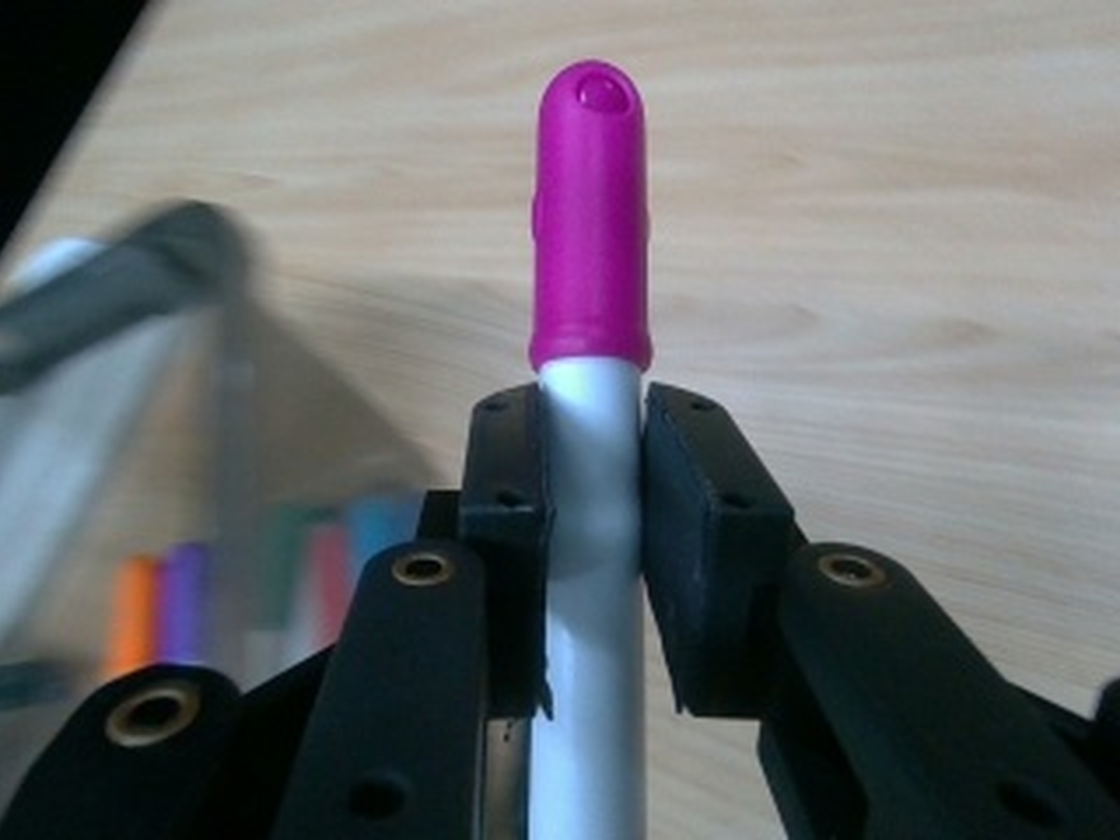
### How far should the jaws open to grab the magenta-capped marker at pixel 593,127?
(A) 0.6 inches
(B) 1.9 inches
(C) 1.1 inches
(A) 0.6 inches

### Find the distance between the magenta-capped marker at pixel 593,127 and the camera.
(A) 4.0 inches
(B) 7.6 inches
(A) 4.0 inches

